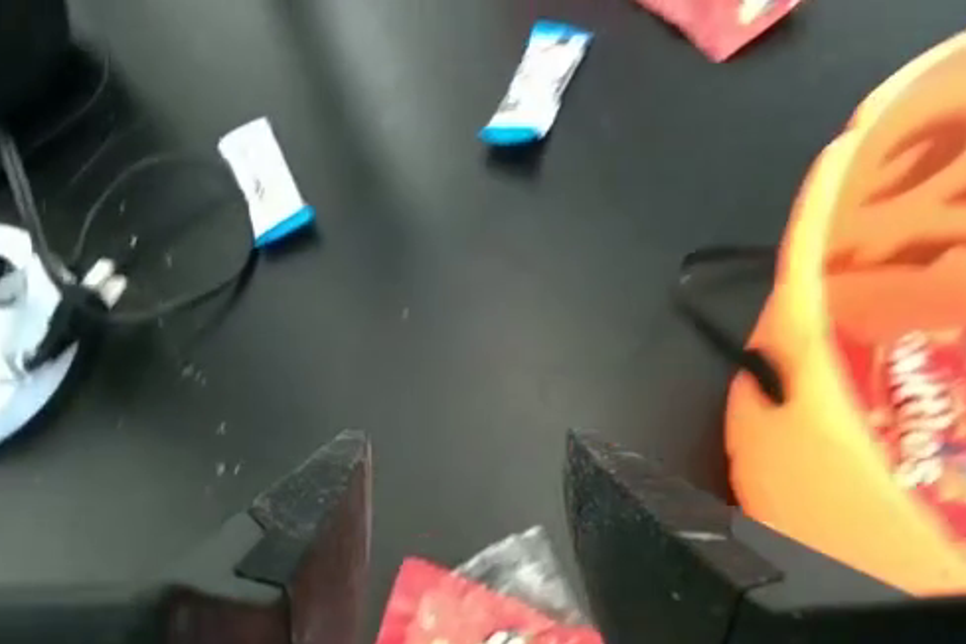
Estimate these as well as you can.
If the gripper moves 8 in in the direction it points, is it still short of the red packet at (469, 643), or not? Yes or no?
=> No
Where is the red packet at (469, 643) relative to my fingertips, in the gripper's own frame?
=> 0.4 in to the right, 5.0 in down and 3.4 in forward
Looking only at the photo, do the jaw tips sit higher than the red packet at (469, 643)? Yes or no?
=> Yes
